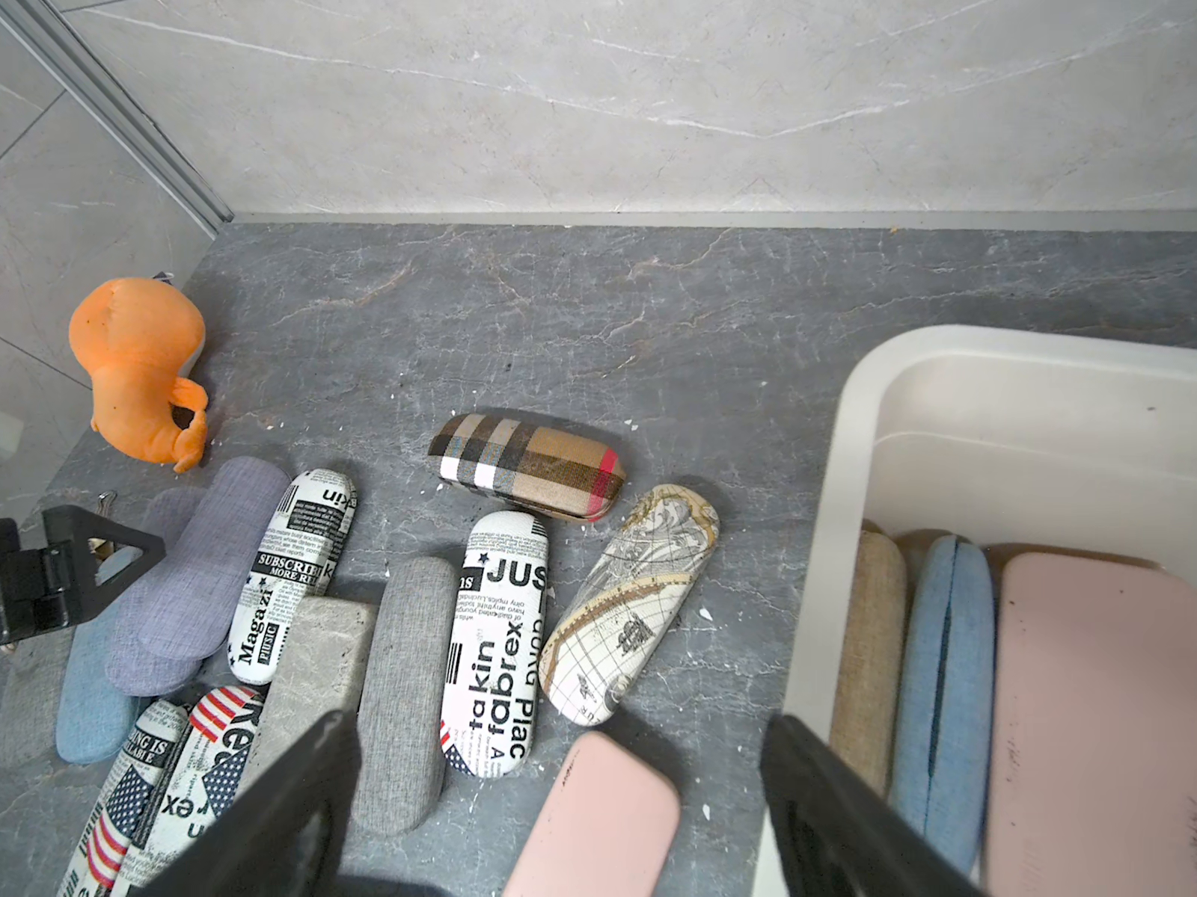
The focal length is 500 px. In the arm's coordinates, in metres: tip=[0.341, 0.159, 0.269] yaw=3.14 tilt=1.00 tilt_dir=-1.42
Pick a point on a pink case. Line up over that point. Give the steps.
Pink case: at (595, 851)
Spot straight below the gripper: (659, 750)
Gap right in the image ≈ -0.036 m
Gap up in the image ≈ -0.044 m
Image right, in the arm's axes = (cos(yaw), sin(yaw)) = (cos(3.14), sin(3.14)) = (-1.000, 0.002)
Image up, in the arm's axes = (-sin(yaw), cos(yaw)) = (-0.002, -1.000)
Move = gap right × image right + gap up × image up = -0.036 × (-1.000, 0.002) + (-0.044) × (-0.002, -1.000) = (0.036, 0.044) m
Target = tip + move = (0.341, 0.159) + (0.036, 0.044) = (0.377, 0.203) m
Distance to move = √(0.036² + 0.044²) = 0.057 m
Already lined up (within 0.02 m)? 0.057 ≥ 0.02, so no
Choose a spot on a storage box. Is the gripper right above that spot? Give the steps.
Storage box: at (1004, 437)
Spot straight below the gripper: (659, 750)
Gap right in the image ≈ 0.164 m
Gap up in the image ≈ 0.109 m
Image right, in the arm's axes = (cos(yaw), sin(yaw)) = (cos(3.14), sin(3.14)) = (-1.000, 0.002)
Image up, in the arm's axes = (-sin(yaw), cos(yaw)) = (-0.002, -1.000)
Move = gap right × image right + gap up × image up = 0.164 × (-1.000, 0.002) + 0.109 × (-0.002, -1.000) = (-0.164, -0.109) m
Target = tip + move = (0.341, 0.159) + (-0.164, -0.109) = (0.177, 0.050) m
Distance to move = √((-0.164)² + (-0.109)²) = 0.197 m
Lined up (within 0.02 m)? 0.197 ≥ 0.02, so no
